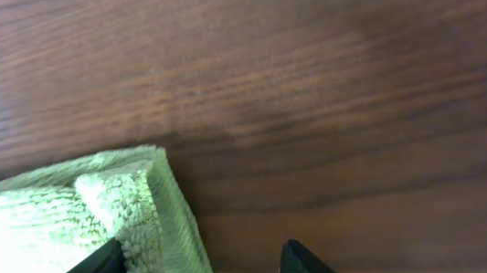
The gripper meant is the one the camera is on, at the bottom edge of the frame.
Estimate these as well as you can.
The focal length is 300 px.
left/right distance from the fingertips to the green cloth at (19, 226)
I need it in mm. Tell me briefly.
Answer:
Roughly 86 millimeters to the left for the green cloth.
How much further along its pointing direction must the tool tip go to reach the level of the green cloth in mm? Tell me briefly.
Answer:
Estimated 38 millimeters.
